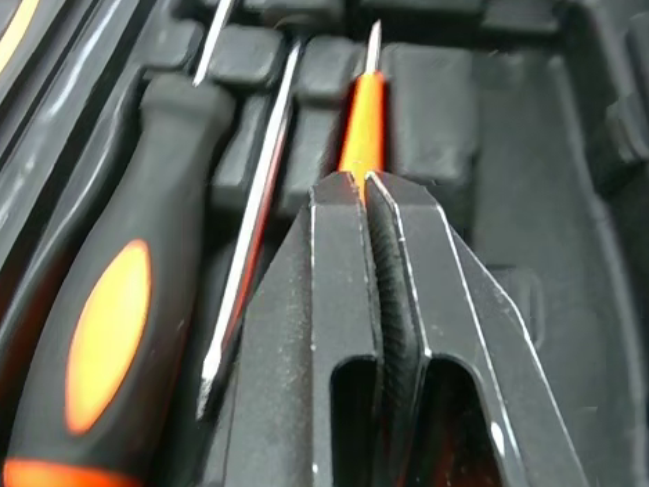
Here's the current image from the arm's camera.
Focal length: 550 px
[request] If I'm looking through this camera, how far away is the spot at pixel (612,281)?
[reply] ~12.0 cm.
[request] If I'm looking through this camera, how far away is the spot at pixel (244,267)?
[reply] ~11.2 cm.
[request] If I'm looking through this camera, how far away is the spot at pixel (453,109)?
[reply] ~12.5 cm.
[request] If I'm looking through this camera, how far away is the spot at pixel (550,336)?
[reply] ~11.4 cm.
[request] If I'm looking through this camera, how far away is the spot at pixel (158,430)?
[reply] ~10.0 cm.
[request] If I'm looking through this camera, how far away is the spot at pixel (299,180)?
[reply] ~12.3 cm.
